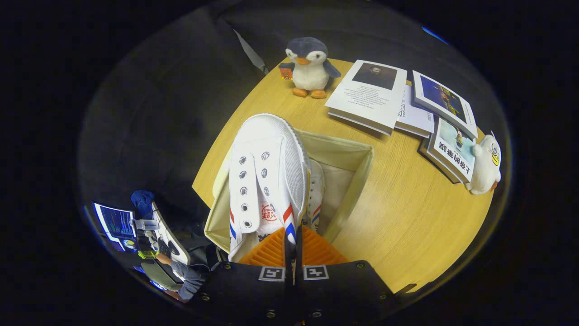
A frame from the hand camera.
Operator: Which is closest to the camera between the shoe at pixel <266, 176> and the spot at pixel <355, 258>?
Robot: shoe at pixel <266, 176>
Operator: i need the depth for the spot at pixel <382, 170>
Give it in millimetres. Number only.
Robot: 318
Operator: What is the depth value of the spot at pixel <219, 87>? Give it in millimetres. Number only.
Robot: 672
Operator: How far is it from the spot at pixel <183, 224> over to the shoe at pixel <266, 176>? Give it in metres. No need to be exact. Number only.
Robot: 1.36
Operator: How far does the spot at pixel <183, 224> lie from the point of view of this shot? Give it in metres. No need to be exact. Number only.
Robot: 0.94
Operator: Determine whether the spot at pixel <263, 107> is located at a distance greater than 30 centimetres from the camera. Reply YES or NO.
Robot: YES
